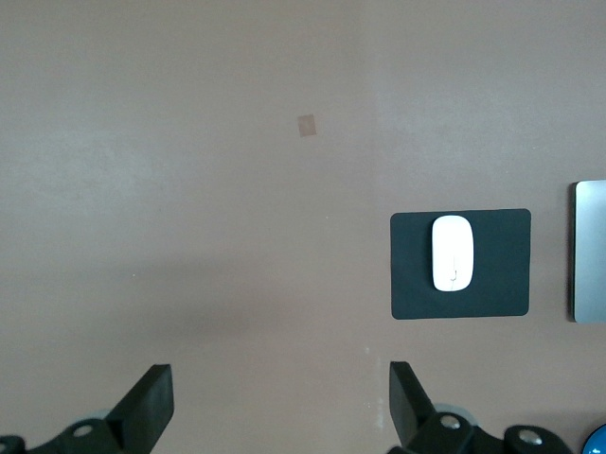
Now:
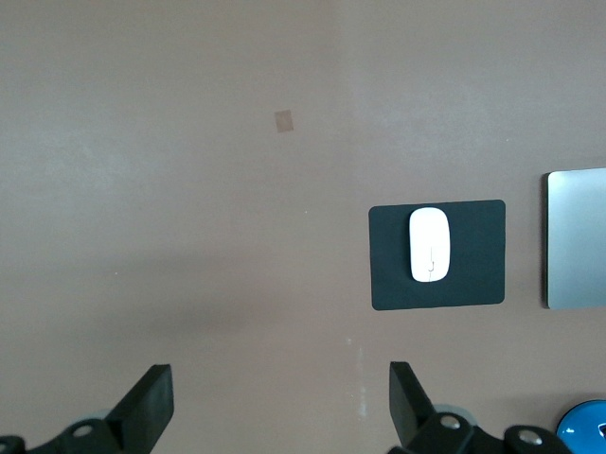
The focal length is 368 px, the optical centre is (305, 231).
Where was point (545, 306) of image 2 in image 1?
[572, 320]
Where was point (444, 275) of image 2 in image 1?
[467, 285]
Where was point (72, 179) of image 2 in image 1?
[94, 179]
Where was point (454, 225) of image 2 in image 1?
[477, 234]
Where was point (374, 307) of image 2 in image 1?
[393, 316]
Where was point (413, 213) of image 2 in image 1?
[436, 220]
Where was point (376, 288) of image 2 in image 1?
[396, 296]
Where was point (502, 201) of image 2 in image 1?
[527, 211]
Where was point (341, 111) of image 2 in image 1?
[364, 116]
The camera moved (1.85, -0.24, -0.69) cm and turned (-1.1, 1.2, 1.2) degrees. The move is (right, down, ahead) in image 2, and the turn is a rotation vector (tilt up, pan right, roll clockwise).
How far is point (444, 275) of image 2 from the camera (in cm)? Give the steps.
In image 1: (467, 285)
Lens distortion: small
Without the rotation = (467, 285) rotated by (1.1, -1.2, -1.2) degrees = (458, 274)
Disparity in x = 458 - 444 = 14 px
Pixels from centre = 458 - 305 = 153 px
Depth = (focal length · move right - pixels from centre · move ahead) / disparity = (368 · 1.85 - 153 · (-0.69)) / 14 = (680.8 - (-105.57)) / 14 = 786.37 / 14 = 56.2 cm
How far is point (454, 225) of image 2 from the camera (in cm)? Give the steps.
In image 1: (477, 234)
Lens distortion: small
Without the rotation = (477, 234) rotated by (1.1, -1.2, -1.2) degrees = (468, 223)
Disparity in x = 468 - 454 = 14 px
Pixels from centre = 468 - 305 = 163 px
Depth = (focal length · move right - pixels from centre · move ahead) / disparity = (368 · 1.85 - 163 · (-0.69)) / 14 = (680.8 - (-112.47)) / 14 = 793.27 / 14 = 56.7 cm
